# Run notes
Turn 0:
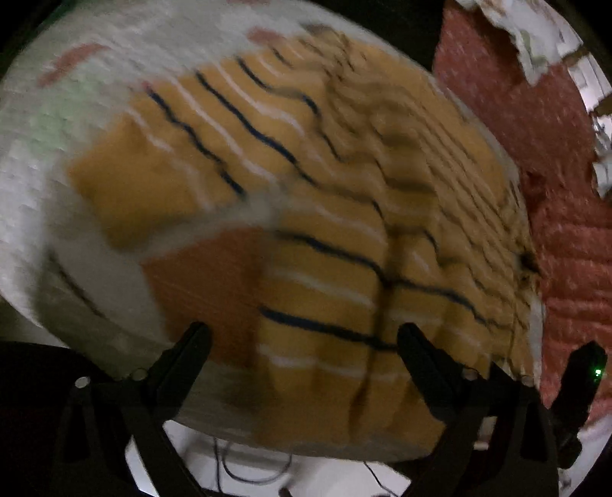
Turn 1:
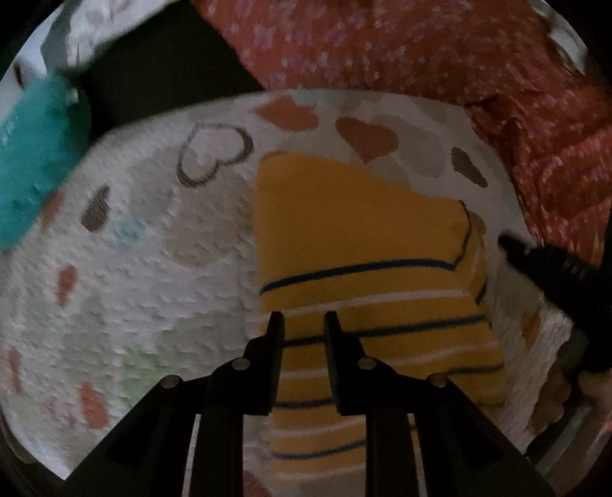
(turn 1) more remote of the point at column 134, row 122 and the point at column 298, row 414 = point at column 134, row 122
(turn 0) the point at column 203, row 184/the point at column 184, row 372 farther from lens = point at column 203, row 184
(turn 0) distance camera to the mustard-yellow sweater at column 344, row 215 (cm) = 13.5
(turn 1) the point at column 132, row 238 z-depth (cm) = 21.6
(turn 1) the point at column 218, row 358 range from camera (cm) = 17.6
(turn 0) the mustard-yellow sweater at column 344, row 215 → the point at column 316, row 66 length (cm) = 14.0
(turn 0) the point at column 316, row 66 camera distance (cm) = 15.3
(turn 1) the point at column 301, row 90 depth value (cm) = 32.8
